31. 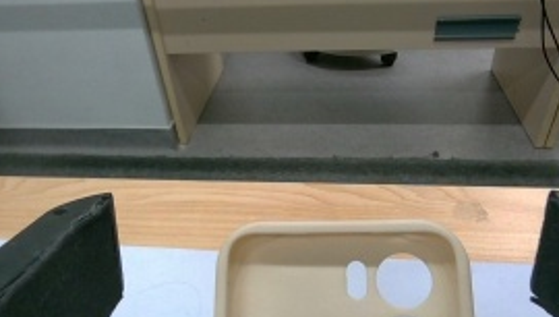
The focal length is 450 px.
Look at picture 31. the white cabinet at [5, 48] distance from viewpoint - 1.4 m.
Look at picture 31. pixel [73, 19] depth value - 1.3 m.
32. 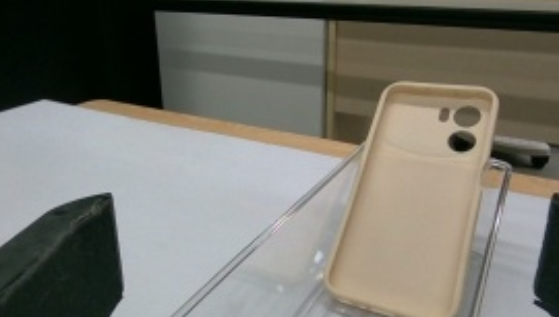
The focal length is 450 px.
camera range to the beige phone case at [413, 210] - 0.3 m.
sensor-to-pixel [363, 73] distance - 1.5 m.
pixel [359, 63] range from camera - 1.5 m.
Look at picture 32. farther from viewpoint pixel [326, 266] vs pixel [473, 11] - Pixel [473, 11].
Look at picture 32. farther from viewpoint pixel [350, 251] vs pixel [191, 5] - Pixel [191, 5].
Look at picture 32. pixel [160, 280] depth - 0.3 m.
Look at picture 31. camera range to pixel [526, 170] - 1.3 m.
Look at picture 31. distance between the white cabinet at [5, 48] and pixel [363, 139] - 1.2 m.
